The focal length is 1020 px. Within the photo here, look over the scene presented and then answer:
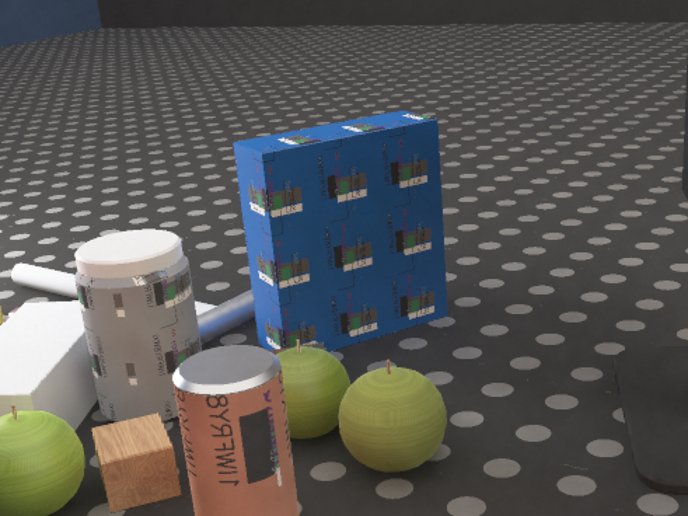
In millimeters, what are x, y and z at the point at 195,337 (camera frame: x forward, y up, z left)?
(826, -64, 120)

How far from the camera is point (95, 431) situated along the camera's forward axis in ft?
2.399

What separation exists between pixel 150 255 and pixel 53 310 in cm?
17.4

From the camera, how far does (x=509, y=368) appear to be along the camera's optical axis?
0.864m

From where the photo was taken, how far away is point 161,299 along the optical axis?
0.788m

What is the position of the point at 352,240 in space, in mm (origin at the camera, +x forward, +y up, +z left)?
(910, 15, -8)

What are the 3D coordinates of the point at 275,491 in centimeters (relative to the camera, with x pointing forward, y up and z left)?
(62.4, -14.4, 4.2)

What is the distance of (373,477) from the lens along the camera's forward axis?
0.714 m

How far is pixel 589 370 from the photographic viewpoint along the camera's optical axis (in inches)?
33.27

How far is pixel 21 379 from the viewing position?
0.770 metres

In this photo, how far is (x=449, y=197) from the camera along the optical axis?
1384mm

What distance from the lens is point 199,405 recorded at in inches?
23.55

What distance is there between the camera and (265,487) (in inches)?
24.34

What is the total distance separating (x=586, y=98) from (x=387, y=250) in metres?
1.140
